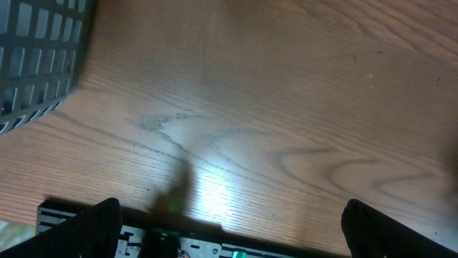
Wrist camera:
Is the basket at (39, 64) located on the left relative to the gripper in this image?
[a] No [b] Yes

[b] Yes

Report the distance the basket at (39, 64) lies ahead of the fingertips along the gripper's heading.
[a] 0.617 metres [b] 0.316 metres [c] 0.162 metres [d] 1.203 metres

[c] 0.162 metres

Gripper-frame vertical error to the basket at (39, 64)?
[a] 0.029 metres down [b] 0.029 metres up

[b] 0.029 metres up

